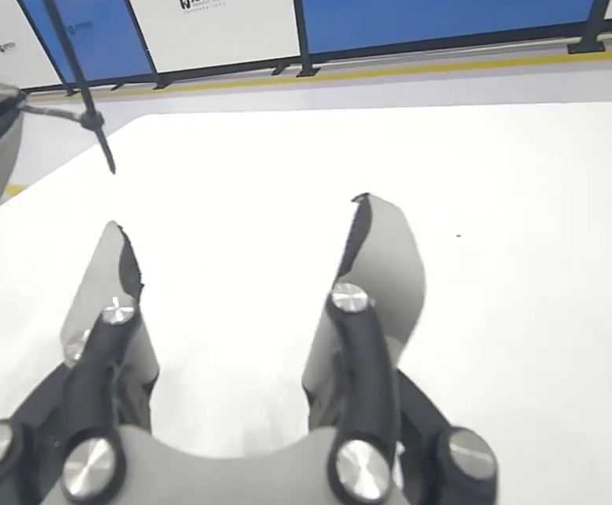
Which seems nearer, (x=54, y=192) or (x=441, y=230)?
(x=441, y=230)

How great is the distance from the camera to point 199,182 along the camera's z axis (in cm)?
39.4

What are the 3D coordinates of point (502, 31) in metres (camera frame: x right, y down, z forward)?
(0.979, -1.137, 1.962)

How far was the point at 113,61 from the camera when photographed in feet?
9.232

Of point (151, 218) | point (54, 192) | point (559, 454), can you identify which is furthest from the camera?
point (54, 192)

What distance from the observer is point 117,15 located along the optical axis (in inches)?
98.12

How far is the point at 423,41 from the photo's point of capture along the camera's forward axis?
82.26 inches

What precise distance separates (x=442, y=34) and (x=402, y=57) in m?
0.226

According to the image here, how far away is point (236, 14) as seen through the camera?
7.429ft

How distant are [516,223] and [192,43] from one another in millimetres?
2900

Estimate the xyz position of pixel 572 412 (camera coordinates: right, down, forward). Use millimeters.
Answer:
(122, 73, 201)

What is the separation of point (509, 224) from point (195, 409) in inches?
9.91

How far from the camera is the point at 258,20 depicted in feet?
7.369

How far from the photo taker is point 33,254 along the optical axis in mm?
336

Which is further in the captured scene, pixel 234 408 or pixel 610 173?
pixel 610 173

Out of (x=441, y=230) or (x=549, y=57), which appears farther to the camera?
(x=549, y=57)

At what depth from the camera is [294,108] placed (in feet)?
6.506

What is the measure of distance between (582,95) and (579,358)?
177.4cm

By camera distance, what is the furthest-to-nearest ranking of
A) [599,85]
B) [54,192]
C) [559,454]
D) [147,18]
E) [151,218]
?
[147,18]
[599,85]
[54,192]
[151,218]
[559,454]

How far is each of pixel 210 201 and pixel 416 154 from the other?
0.693 ft

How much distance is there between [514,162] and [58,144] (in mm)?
2857

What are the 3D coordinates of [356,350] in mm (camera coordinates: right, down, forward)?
(10, 20, 79)

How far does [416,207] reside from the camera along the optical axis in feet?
1.032
